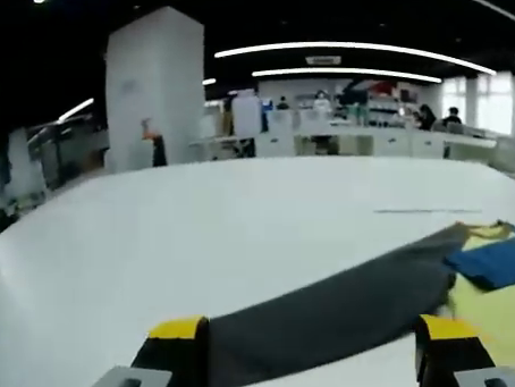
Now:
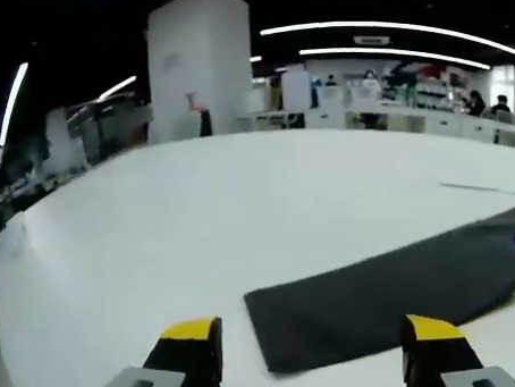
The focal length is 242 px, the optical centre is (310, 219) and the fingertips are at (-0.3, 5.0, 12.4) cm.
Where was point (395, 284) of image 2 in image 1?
[324, 310]
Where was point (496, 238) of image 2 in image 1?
[423, 262]
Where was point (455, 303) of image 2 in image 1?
[380, 324]
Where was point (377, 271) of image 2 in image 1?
[312, 298]
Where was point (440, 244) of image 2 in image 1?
[363, 271]
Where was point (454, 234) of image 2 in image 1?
[380, 260]
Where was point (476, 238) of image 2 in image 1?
[402, 263]
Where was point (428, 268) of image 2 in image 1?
[352, 294]
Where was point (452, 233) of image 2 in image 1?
[378, 259]
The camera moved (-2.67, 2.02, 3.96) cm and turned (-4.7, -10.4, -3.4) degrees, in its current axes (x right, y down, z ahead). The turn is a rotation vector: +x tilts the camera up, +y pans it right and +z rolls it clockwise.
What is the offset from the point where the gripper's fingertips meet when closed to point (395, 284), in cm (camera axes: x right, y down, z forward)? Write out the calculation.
In image 1: (324, 310)
Lens distortion: too large to triangulate
Estimated depth ≈ 21.1 cm
Right of the camera ≈ 8.0 cm
Down from the camera ≈ 6.1 cm
From the fingertips = (right, down, depth) − fingertips = (8.0, 6.1, 21.1) − (-0.3, 5.0, 12.4) = (8.3, 1.1, 8.7) cm
Between the fingers? no
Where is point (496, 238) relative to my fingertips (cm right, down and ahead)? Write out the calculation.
In image 1: (423, 262)
Lens distortion: too large to triangulate
Estimated depth ≈ 23.7 cm
Right of the camera ≈ 23.4 cm
Down from the camera ≈ 2.5 cm
From the fingertips = (right, down, depth) − fingertips = (23.4, 2.5, 23.7) − (-0.3, 5.0, 12.4) = (23.7, -2.5, 11.3) cm
Between the fingers? no
